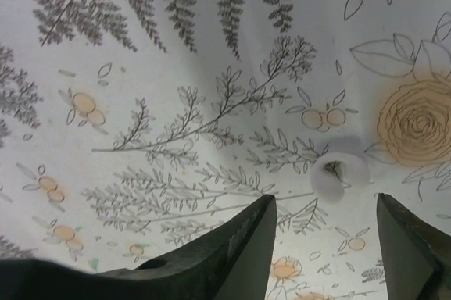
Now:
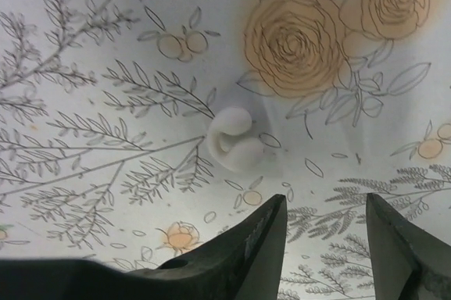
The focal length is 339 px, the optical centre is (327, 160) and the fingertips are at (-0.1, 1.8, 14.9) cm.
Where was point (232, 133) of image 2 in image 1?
[350, 190]
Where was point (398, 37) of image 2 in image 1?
out of view
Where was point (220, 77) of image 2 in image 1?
[350, 146]
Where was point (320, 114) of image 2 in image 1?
[433, 181]
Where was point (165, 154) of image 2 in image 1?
[287, 202]
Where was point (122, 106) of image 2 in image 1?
[260, 162]
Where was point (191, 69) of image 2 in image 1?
[327, 137]
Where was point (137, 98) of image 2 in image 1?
[274, 157]
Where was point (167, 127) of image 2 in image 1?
[294, 182]
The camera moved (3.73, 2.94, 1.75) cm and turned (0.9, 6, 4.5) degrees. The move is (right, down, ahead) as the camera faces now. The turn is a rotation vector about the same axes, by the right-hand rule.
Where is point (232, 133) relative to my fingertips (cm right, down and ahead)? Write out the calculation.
Match in image 1: (350, 190)
Lens distortion: small
Without the rotation = (350, 190) rotated by (-0.9, -6, -4.5) degrees = (317, 195)
Parallax in x = 317 - 232 = 85 px
Pixels from centre = 317 - 327 = -10 px
Depth = (focal length * move right - pixels from centre * move ahead) / parallax = (339 * 3.73 - (-10) * 1.75) / 85 = (1264.47 - (-17.5)) / 85 = 1281.97 / 85 = 15.1 cm
Right of the camera = (x - centre x) * depth / focal length = (232 - 327) * 15.1 / 339 = -4.2 cm
Down from the camera = (y - centre y) * depth / focal length = (133 - 160) * 15.1 / 339 = -1.2 cm
Offset = (right, down, depth) - fingertips = (-4.2, -1.2, 15.1) - (-0.1, 1.8, 14.9) = (-4.1, -3.0, 0.2) cm
Is that point where the fingertips would close? no
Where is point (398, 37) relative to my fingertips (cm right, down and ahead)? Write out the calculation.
Match in image 1: out of view, so can't triangulate
Estimated depth: about 13.3 cm
Right of the camera = (x - centre x) * depth / focal length = (398 - 327) * 13.3 / 339 = 2.8 cm
Down from the camera = (y - centre y) * depth / focal length = (37 - 160) * 13.3 / 339 = -4.8 cm
Offset = (right, down, depth) - fingertips = (2.8, -4.8, 13.3) - (-0.1, 1.8, 14.9) = (2.9, -6.6, -1.6) cm
Is that point where the fingertips would close? no
